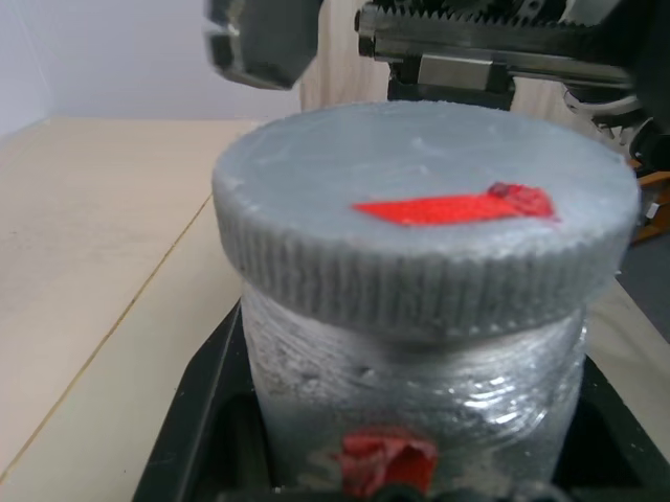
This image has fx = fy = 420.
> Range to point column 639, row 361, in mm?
Approx. 282mm
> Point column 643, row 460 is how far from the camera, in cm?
Approx. 6cm
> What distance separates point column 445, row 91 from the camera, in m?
Approx. 0.09m
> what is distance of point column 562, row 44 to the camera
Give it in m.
Approx. 0.08m
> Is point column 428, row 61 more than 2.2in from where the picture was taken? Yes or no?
Yes
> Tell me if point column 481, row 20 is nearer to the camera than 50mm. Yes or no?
No
